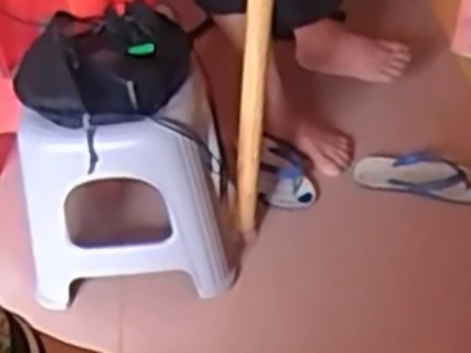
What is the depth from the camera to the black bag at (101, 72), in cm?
139.4
